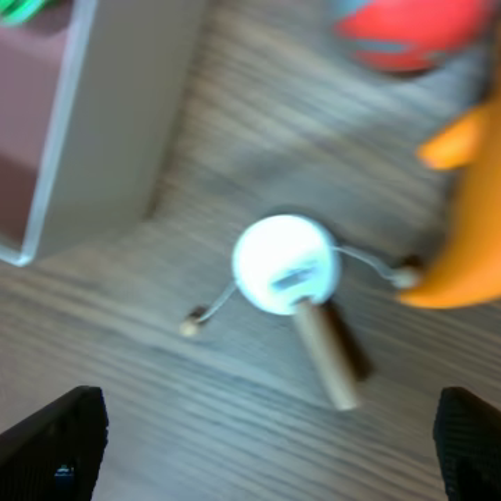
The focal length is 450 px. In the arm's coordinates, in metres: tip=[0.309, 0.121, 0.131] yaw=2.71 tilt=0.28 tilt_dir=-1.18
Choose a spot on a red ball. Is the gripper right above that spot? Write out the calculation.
Red ball: pixel (404, 34)
Spot straight below the gripper: (320, 257)
Error right in the picture ≈ 0.030 m
Error up in the picture ≈ 0.092 m
Picture right, in the arm's axes = (cos(yaw), sin(yaw)) = (cos(2.71), sin(2.71)) = (-0.908, 0.418)
Picture up, in the arm's axes = (-sin(yaw), cos(yaw)) = (-0.418, -0.908)
Move = error right × picture right + error up × picture up = 0.030 × (-0.908, 0.418) + 0.092 × (-0.418, -0.908) = (-0.066, -0.071) m
New position = tip + move = (0.309, 0.121) + (-0.066, -0.071) = (0.243, 0.050) m
Distance to move = √((-0.066)² + (-0.071)²) = 0.097 m
Lined up (within 0.02 m)? 0.097 ≥ 0.02, so no
